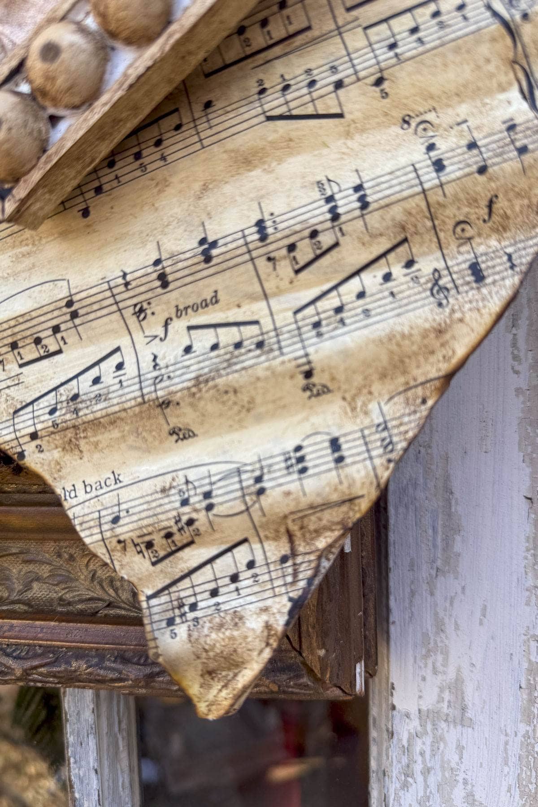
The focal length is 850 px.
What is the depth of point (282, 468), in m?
0.180
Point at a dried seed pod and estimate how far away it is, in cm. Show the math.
Pixel: (66, 65)
Opposite edges: (53, 107), (78, 23)
Span in pixels = sqrt((78 - 53)^2 + (107 - 23)^2) = 88 px
Real span ≈ 1.8 cm
Distance = focal length * real span / span in pixels = 850 * 1.8 / 88 = 17.4 cm
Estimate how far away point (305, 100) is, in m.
0.182
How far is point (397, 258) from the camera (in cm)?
17.6
